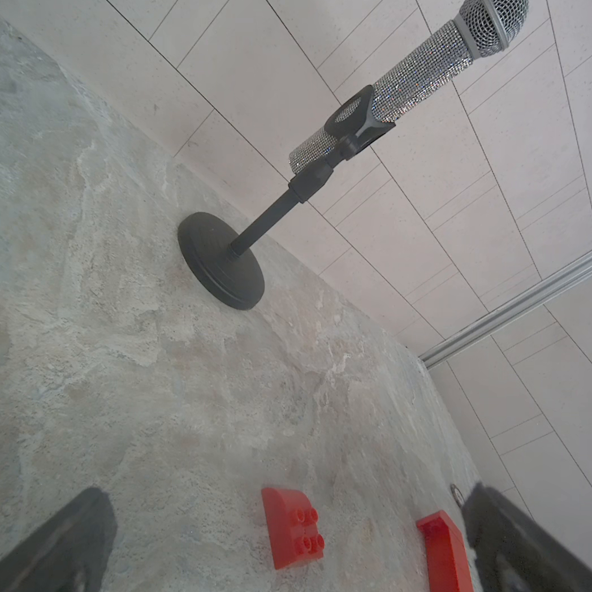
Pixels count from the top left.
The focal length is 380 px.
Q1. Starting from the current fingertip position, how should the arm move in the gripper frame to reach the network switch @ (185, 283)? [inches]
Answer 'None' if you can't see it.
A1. None

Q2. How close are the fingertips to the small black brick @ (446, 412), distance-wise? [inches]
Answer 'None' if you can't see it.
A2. None

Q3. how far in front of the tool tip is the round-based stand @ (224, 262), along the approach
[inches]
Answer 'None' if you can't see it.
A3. Roughly 10.9 inches

